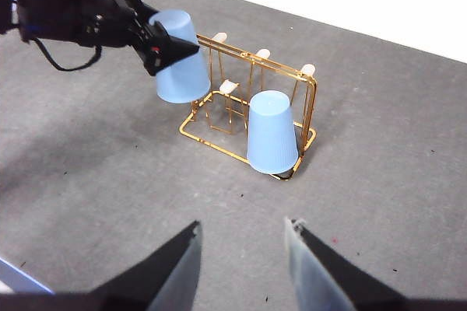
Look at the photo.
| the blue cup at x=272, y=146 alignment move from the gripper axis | Right: 0.032 meters and down: 0.090 meters. |
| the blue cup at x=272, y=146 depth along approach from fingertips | 0.371 meters. |
